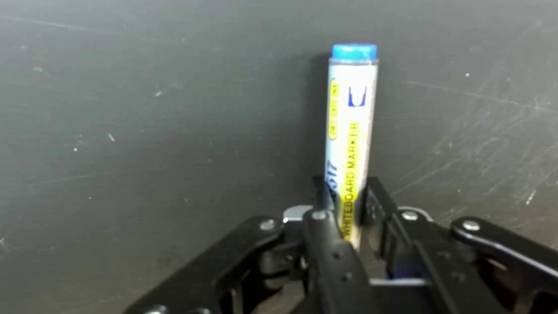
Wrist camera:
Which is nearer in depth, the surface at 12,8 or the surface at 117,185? the surface at 12,8
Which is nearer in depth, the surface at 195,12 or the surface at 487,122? the surface at 195,12
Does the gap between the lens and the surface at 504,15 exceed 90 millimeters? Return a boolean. true
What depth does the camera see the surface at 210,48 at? 155 millimeters
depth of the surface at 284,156 177 millimeters
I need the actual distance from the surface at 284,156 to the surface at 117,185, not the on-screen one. 82 millimeters
